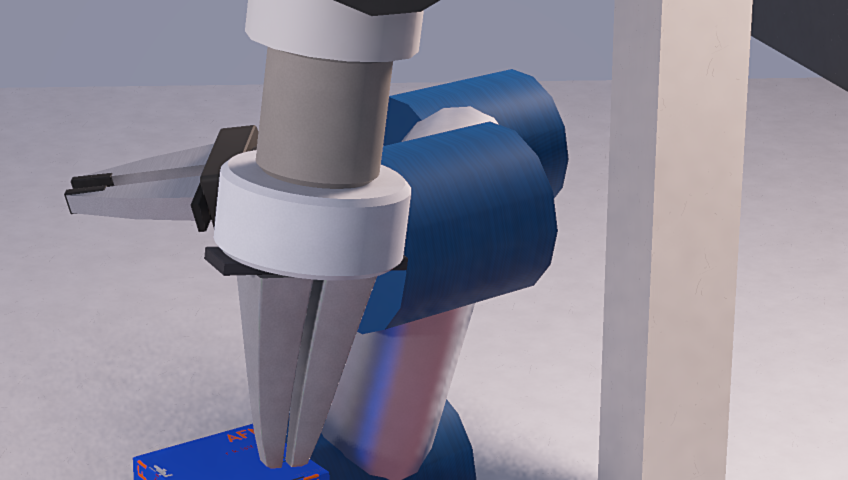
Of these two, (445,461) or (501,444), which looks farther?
(501,444)

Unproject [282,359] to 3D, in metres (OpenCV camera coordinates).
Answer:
(-0.061, 0.051, 0.993)

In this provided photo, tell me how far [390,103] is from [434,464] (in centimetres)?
25.9

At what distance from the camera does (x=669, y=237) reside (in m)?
2.993

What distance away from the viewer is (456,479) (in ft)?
4.491

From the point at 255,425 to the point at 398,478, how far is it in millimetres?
343

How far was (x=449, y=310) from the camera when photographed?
1260 mm

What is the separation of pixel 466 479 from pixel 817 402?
104.64 inches

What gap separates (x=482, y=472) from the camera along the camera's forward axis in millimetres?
3687

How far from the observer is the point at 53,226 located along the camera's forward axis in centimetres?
475.0

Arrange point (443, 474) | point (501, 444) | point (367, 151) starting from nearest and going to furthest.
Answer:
point (367, 151)
point (443, 474)
point (501, 444)

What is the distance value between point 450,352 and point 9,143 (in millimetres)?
4095

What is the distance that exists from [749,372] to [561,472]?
536 millimetres

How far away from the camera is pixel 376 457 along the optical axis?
1.324 meters

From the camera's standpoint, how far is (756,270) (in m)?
4.536

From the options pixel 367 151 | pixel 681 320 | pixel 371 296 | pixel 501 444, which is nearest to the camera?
pixel 367 151

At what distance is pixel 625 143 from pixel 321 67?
229.2 centimetres

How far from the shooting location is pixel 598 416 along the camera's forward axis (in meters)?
3.889

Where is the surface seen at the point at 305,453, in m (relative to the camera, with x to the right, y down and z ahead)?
(-0.052, 0.094, 1.017)

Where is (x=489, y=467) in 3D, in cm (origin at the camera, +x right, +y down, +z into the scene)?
(10.5, 36.5, 370.4)

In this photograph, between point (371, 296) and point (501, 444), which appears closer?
point (371, 296)

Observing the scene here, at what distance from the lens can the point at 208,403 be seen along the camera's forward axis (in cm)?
393.0

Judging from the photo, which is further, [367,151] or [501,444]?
[501,444]
